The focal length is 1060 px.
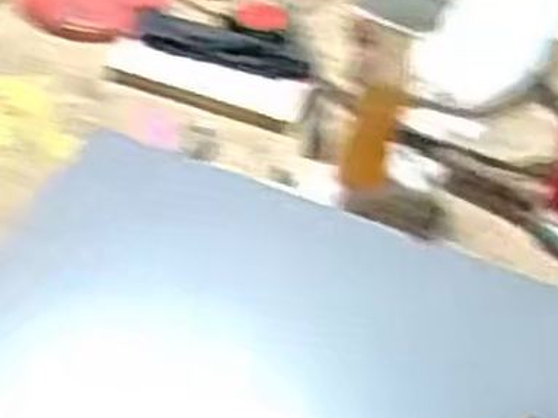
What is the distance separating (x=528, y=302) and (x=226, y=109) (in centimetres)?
37.7

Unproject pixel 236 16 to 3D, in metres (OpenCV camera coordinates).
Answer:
(-0.052, -0.238, 1.304)

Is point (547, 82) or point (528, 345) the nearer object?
point (528, 345)

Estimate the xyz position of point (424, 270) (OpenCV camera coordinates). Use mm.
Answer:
(152, 64, 1129)

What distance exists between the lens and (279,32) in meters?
1.298

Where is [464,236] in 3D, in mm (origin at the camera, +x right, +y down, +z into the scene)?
(191, 28, 1124)

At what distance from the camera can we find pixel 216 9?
1.318 m

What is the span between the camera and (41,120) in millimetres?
1122

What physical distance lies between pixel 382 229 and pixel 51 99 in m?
0.389

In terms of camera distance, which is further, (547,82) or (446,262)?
(547,82)

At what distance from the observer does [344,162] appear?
1.121 meters

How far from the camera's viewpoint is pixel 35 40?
1.237 m

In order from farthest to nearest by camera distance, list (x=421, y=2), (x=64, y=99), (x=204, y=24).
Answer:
(x=204, y=24), (x=64, y=99), (x=421, y=2)

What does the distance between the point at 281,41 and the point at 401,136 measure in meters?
0.213

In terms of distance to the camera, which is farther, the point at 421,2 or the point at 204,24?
the point at 204,24

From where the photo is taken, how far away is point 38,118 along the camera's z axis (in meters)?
1.125

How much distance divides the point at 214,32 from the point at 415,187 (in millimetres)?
325

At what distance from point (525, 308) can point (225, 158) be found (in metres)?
0.344

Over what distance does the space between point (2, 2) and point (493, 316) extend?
690 millimetres

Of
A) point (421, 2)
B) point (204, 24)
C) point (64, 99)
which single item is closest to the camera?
point (421, 2)

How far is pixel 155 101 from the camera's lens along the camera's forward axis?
1.169m

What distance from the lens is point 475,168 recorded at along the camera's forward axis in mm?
1168

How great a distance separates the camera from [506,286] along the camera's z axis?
1119mm
